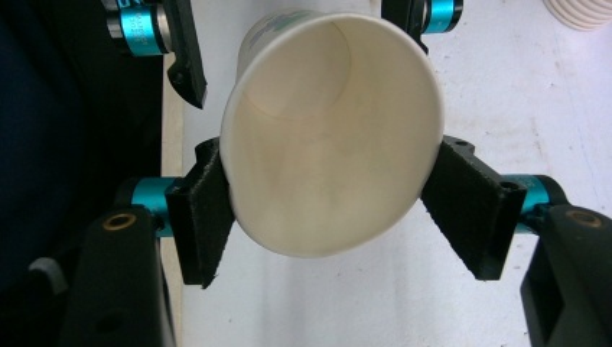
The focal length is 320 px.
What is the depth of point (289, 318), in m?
0.191
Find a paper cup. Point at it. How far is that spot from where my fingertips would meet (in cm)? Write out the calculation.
Where the fingertips would meet: pixel (330, 191), depth ≈ 11.2 cm
Paper cup: pixel (332, 126), depth ≈ 13.5 cm
Forward = object depth - fingertip depth = 13.5 - 11.2 = 2.3 cm
Right of the fingertips ≈ 0.3 cm
Down from the fingertips ≈ -2.6 cm
Total distance = √(forward² + right² + down²) = √(2.3² + 0.3² + (-2.6)²) = 3.5 cm
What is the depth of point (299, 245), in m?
0.098
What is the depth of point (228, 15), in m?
0.225
